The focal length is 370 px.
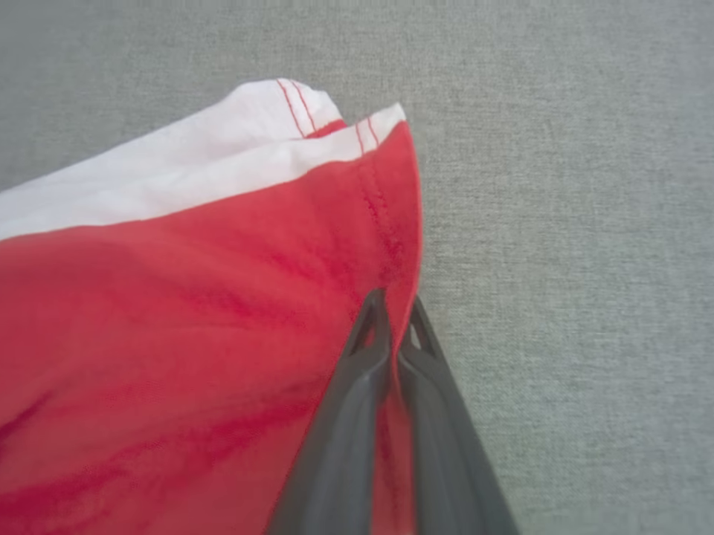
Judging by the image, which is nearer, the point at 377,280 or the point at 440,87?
the point at 377,280

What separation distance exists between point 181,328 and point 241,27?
0.139 m

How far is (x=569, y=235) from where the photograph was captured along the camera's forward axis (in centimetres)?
13.4

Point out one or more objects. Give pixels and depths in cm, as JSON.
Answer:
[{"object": "shorts", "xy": [126, 312], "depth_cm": 13.8}]

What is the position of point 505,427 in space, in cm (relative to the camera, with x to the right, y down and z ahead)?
(5.0, 5.4, 12.2)

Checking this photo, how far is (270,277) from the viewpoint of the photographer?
0.436 feet

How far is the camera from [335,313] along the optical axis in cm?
12.7

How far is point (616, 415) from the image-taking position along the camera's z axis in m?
0.120

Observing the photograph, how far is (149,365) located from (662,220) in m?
0.196

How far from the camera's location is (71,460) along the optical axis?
121mm

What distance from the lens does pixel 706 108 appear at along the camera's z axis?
0.143 metres

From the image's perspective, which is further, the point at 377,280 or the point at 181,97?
the point at 181,97

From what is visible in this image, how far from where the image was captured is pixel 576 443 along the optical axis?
11.9 centimetres

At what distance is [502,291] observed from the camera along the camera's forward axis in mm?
131

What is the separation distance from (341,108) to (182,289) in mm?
95

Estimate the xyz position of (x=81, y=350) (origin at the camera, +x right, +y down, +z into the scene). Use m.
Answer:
(-0.098, 0.030, 0.135)
